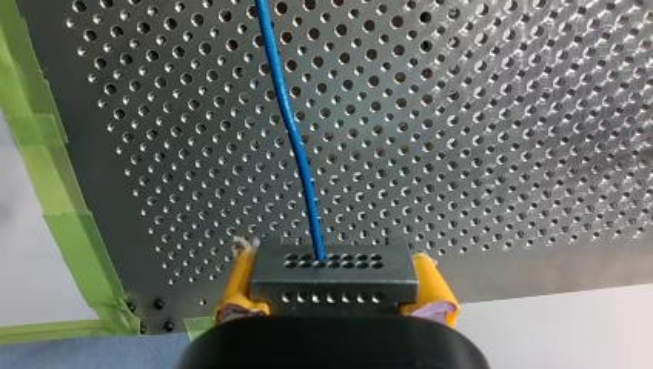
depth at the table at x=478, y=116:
373 mm
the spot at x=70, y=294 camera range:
463 mm
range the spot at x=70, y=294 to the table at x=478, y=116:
420 mm
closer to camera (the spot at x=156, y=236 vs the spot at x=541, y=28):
The spot at x=541, y=28
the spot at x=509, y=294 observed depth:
462 mm
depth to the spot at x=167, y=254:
435 mm
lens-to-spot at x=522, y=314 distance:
476 mm
